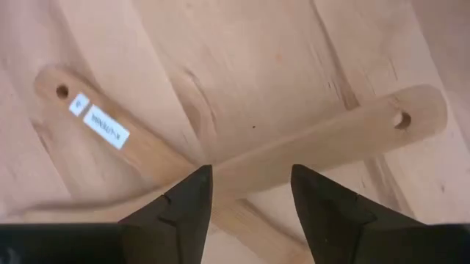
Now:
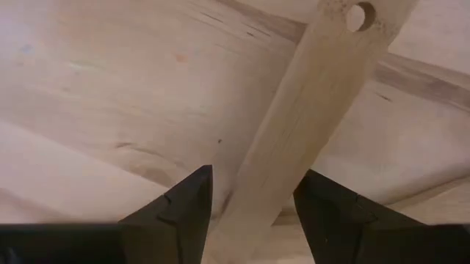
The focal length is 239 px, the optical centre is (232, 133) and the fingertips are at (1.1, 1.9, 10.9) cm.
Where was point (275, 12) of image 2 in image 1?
[352, 86]
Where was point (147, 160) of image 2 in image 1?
[194, 97]
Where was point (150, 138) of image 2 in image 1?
[211, 86]
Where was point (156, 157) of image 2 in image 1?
[202, 99]
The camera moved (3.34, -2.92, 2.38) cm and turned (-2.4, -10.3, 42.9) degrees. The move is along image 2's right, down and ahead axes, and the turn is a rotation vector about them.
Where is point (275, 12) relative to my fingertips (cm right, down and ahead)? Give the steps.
In image 1: (352, 86)
Lens distortion: small
With the camera's turn undone = (352, 86) rotated by (2.4, 10.3, -42.9) degrees = (331, -22)
Parallax in x = 331 - 275 = 56 px
Pixels from centre = 331 - 232 = 99 px
Depth = (focal length · move right - pixels from centre · move ahead) / parallax = (239 · 3.34 - 99 · 2.38) / 56 = (798.26 - 235.62) / 56 = 562.64 / 56 = 10.0 cm
Right of the camera = (x - centre x) · depth / focal length = (275 - 232) · 10.0 / 239 = 1.8 cm
Down from the camera = (y - centre y) · depth / focal length = (12 - 133) · 10.0 / 239 = -5.1 cm
Offset = (right, down, depth) - fingertips = (1.8, -5.1, 10.0) - (1.1, 1.9, 10.9) = (0.7, -7.0, -0.9) cm
Would closing now pinch that exact spot? no
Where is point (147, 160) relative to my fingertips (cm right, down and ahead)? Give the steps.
In image 1: (194, 97)
Lens distortion: small
With the camera's turn undone = (194, 97) rotated by (2.4, 10.3, -42.9) degrees = (216, 108)
Parallax in x = 216 - 147 = 69 px
Pixels from centre = 216 - 232 = -16 px
Depth = (focal length · move right - pixels from centre · move ahead) / parallax = (239 · 3.34 - (-16) · 2.38) / 69 = (798.26 - (-38.08)) / 69 = 836.34 / 69 = 12.1 cm
Right of the camera = (x - centre x) · depth / focal length = (147 - 232) · 12.1 / 239 = -4.3 cm
Down from the camera = (y - centre y) · depth / focal length = (160 - 133) · 12.1 / 239 = 1.4 cm
Offset = (right, down, depth) - fingertips = (-4.3, 1.4, 12.1) - (1.1, 1.9, 10.9) = (-5.4, -0.5, 1.2) cm
Would closing now pinch that exact spot? no
